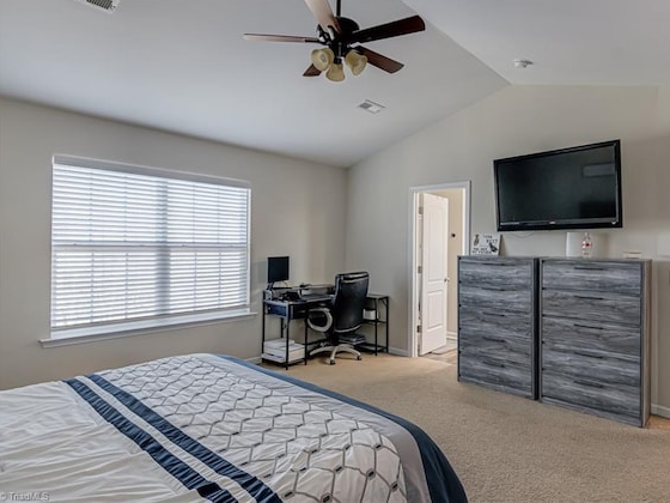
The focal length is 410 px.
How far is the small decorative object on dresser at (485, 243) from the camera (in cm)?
449.6
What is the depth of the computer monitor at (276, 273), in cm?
498.4
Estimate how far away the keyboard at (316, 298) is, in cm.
507.4
